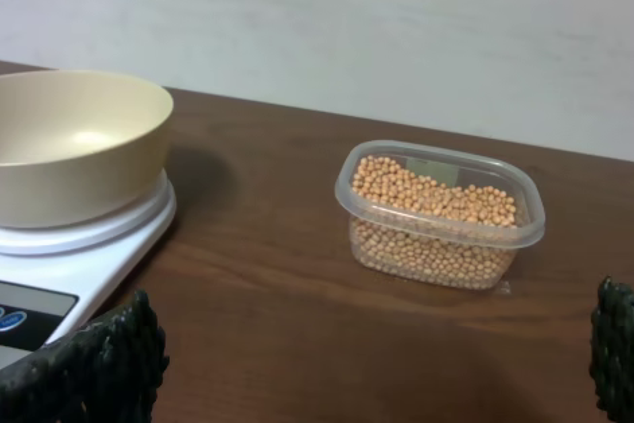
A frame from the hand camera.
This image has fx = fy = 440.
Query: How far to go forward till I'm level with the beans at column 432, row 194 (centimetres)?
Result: 25.6
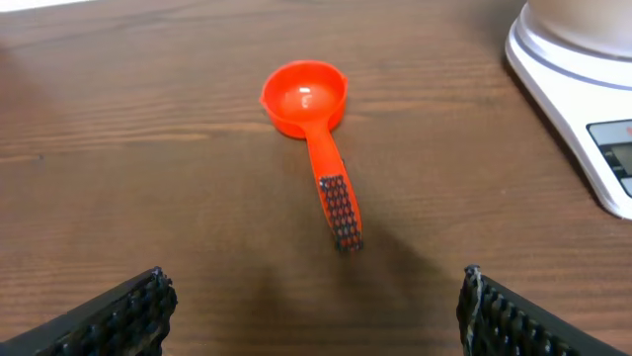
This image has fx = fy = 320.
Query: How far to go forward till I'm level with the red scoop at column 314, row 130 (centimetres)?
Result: 14.6
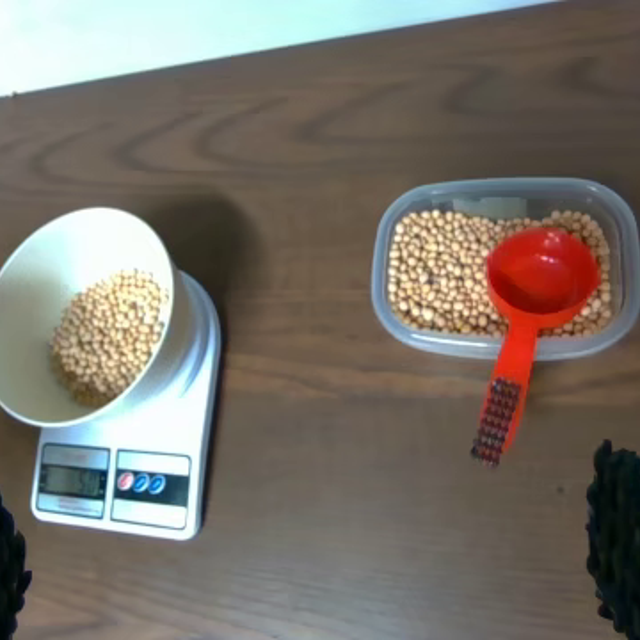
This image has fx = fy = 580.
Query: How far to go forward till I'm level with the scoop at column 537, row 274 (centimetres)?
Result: 27.7
